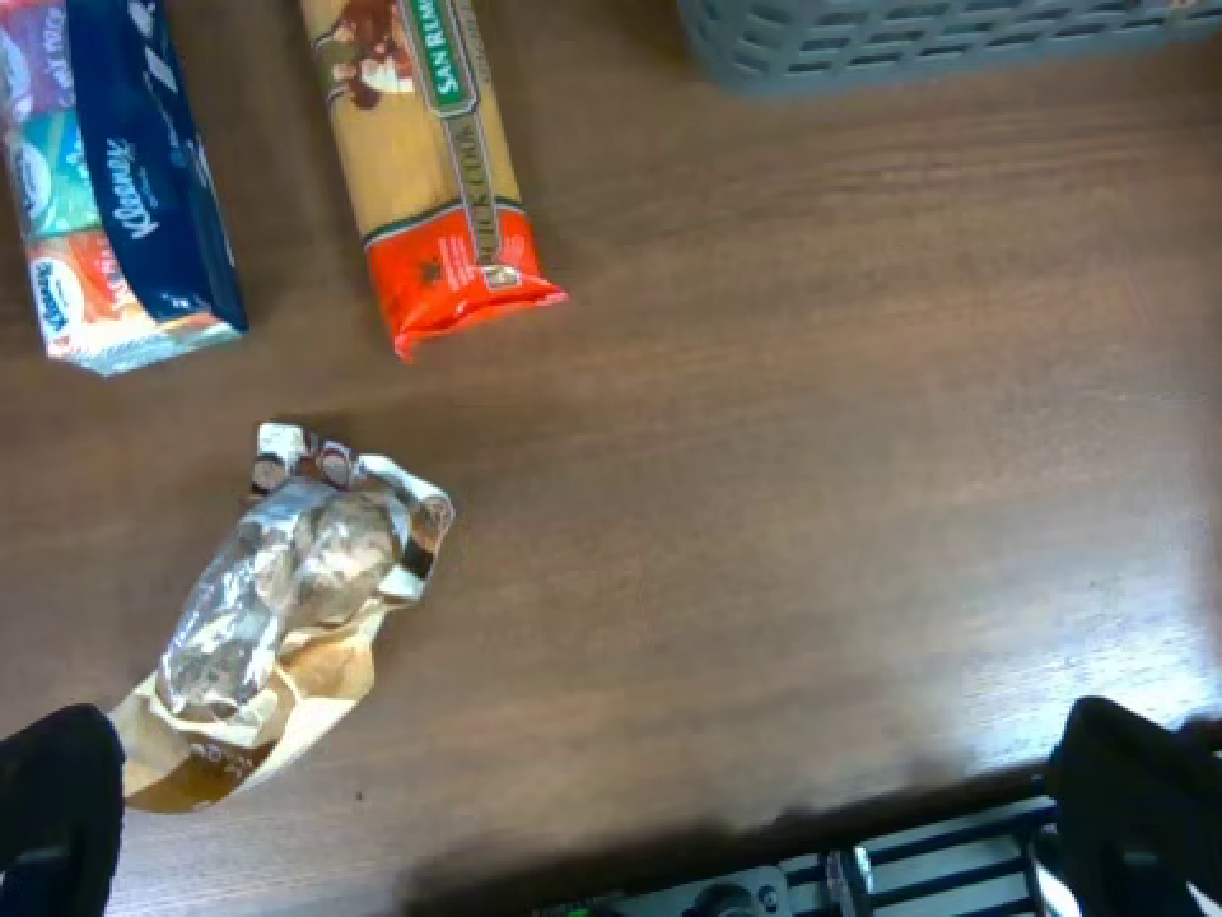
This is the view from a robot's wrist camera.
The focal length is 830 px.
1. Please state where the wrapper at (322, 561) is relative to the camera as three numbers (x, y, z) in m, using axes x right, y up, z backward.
(-0.139, -0.044, -0.362)
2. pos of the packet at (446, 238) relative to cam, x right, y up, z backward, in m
(-0.092, 0.106, -0.394)
